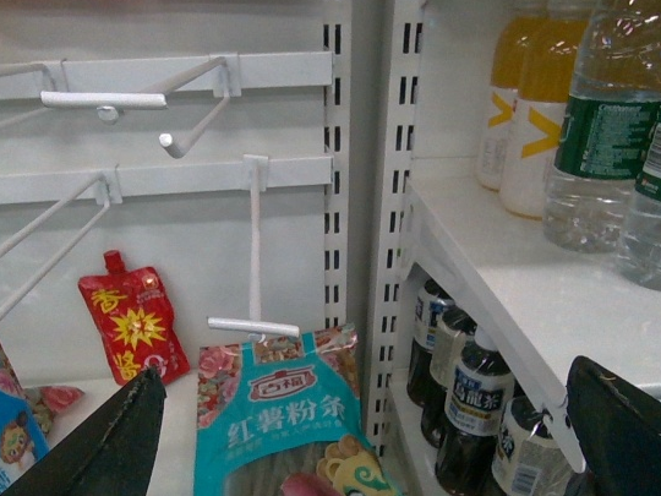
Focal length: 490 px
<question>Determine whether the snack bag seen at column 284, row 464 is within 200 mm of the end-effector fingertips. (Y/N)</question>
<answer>N.</answer>
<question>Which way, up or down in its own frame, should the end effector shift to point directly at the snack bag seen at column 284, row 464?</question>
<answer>Down.</answer>
